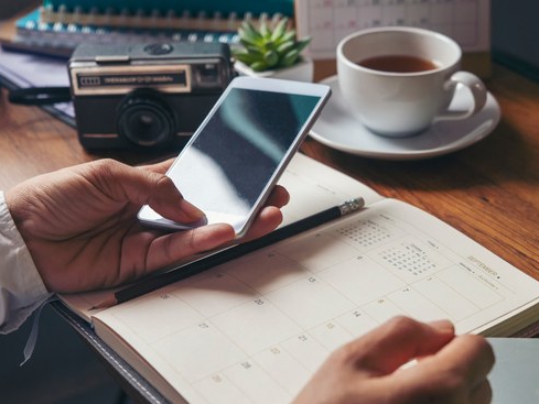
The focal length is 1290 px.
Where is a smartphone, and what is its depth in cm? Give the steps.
Location: (243, 149)
Opposite edges: (172, 228), (302, 83)
Size in the image = √((302 − 172)² + (228 − 83)²) = 195 px
Real size ≈ 13.0 cm
Distance = focal length × real size / size in the image = 1290 × 13.0 / 195 = 86.0 cm
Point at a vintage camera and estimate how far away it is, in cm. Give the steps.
Location: (146, 93)
Opposite edges: (75, 106), (232, 75)
Size in the image = √((232 − 75)² + (106 − 75)²) = 160 px
Real size ≈ 11.7 cm
Distance = focal length × real size / size in the image = 1290 × 11.7 / 160 = 94.3 cm
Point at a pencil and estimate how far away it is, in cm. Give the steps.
Location: (230, 252)
Opposite edges: (94, 307), (363, 202)
Size in the image = √((363 − 94)² + (307 − 202)²) = 289 px
Real size ≈ 18.1 cm
Distance = focal length × real size / size in the image = 1290 × 18.1 / 289 = 80.8 cm
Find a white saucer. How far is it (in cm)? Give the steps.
Location: (409, 146)
Opposite edges: (310, 131), (493, 129)
Size in the image = √((493 − 310)² + (131 − 129)²) = 183 px
Real size ≈ 13.7 cm
Distance = focal length × real size / size in the image = 1290 × 13.7 / 183 = 96.6 cm
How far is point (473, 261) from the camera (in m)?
0.80
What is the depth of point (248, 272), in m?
0.80
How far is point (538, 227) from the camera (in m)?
0.87
